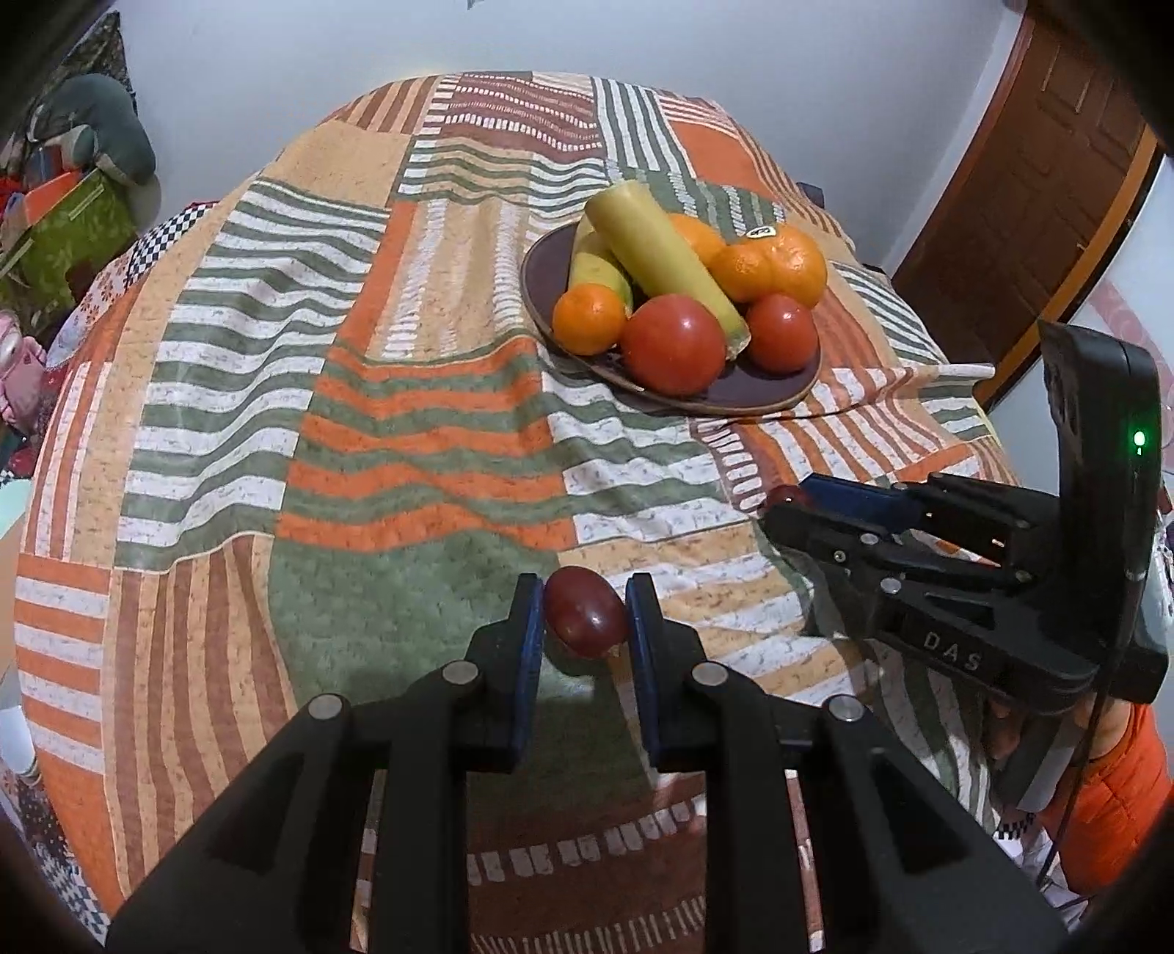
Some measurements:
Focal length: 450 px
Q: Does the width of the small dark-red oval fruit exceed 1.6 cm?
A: Yes.
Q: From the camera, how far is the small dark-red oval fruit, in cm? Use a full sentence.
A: The distance between the lens and the small dark-red oval fruit is 11.2 cm.
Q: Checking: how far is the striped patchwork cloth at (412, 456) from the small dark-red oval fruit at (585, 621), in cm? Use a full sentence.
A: The Euclidean distance from the striped patchwork cloth to the small dark-red oval fruit measures 11.0 cm.
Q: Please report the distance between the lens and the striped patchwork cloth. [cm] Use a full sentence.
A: From where the picture was taken, the striped patchwork cloth is about 18.1 cm away.
